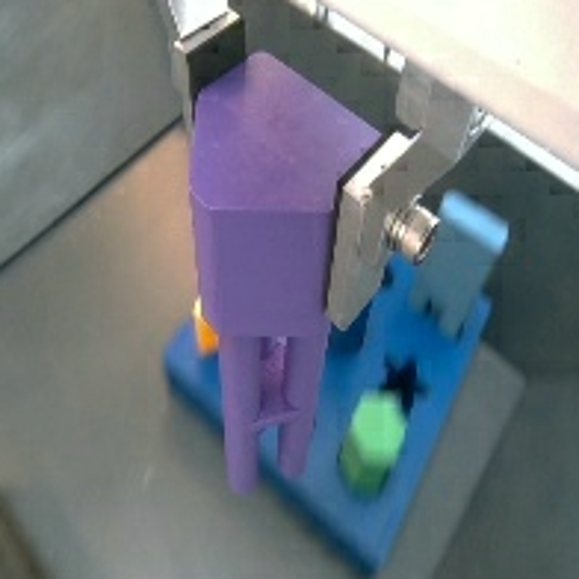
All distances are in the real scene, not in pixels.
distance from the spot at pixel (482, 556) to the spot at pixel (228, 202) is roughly 36.0 centimetres
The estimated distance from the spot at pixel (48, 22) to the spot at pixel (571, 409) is 63.9 centimetres.
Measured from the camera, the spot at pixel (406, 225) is 10.5 centimetres away.
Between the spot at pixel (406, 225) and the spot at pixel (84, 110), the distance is 55.5 centimetres.
